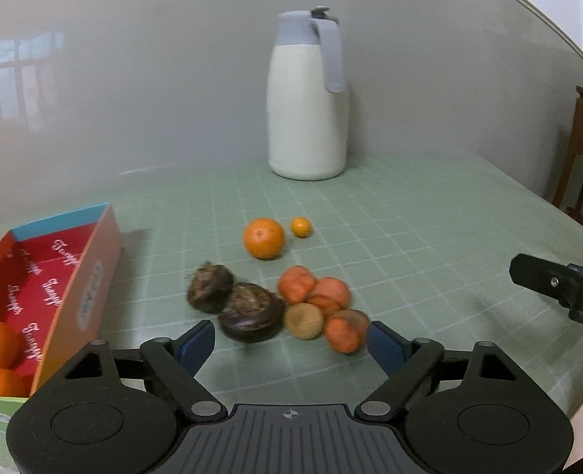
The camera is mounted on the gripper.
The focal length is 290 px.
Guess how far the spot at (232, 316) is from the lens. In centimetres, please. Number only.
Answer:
19.2
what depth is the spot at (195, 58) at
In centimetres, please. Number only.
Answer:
40.8
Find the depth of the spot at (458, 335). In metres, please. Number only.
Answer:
0.193
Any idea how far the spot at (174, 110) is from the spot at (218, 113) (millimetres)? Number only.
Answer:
79
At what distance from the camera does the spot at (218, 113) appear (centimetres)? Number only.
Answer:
47.1
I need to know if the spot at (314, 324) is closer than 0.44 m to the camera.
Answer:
Yes
